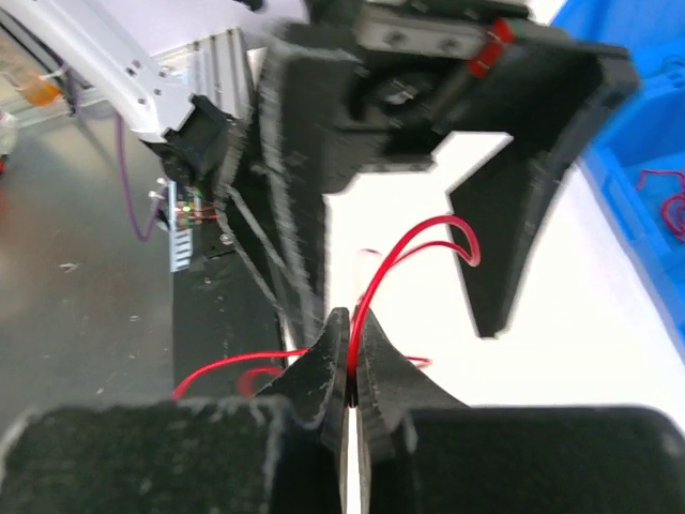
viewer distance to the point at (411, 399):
7.5 cm.
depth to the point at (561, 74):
16.7 cm.
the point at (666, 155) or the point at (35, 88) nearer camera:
The point at (666, 155).
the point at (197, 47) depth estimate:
76.1 cm.
